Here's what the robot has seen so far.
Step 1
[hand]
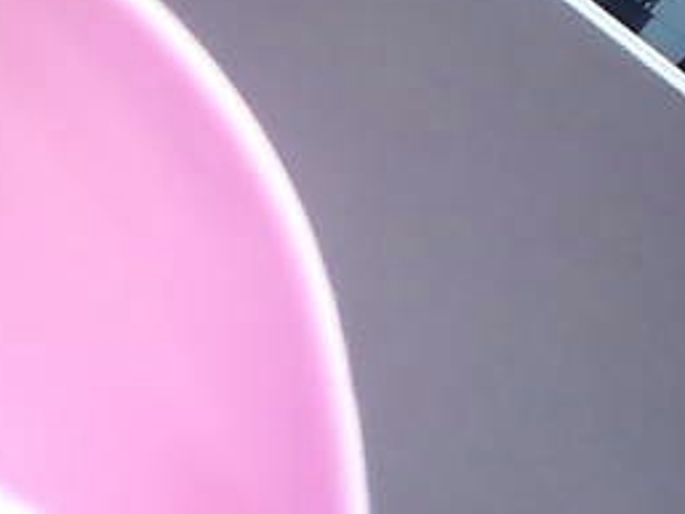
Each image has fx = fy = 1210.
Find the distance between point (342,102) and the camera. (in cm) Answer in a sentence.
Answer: That's 49.8 centimeters.
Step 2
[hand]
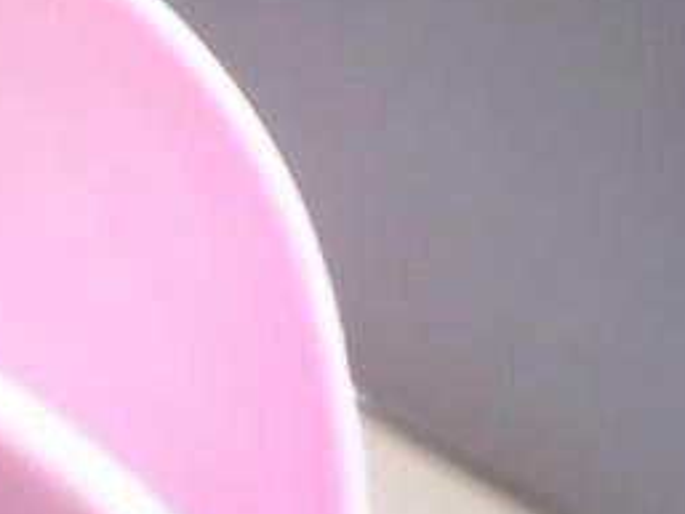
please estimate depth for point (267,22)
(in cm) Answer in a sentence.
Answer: It's 54.6 centimeters away.
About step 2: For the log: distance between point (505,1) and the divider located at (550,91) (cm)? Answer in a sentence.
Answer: It comes to 4.6 centimeters.
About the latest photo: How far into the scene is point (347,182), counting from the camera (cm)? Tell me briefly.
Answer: 58.4 centimeters from the camera.
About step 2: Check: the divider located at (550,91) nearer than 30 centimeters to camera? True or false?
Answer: false
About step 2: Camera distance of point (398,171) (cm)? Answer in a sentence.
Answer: It's roughly 57.2 centimeters from the lens.
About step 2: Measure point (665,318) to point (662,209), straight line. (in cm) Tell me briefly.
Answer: Somewhere around 6.1 centimeters.
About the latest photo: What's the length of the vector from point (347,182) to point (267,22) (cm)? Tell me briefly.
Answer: Estimated: 8.8 centimeters.
